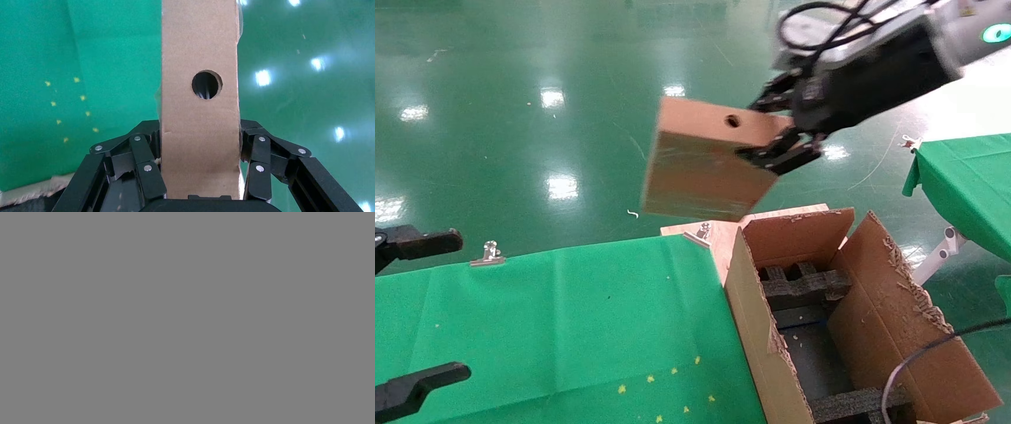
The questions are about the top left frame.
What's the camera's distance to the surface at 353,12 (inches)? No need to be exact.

34 inches, roughly.

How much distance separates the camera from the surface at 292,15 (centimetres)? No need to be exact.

Roughly 77 centimetres.

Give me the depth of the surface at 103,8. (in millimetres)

Somewhere near 571 millimetres.

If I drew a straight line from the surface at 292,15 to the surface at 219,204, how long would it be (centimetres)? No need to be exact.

My estimate is 90 centimetres.

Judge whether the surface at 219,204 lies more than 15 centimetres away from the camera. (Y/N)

N.

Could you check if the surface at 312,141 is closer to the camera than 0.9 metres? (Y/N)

Y.

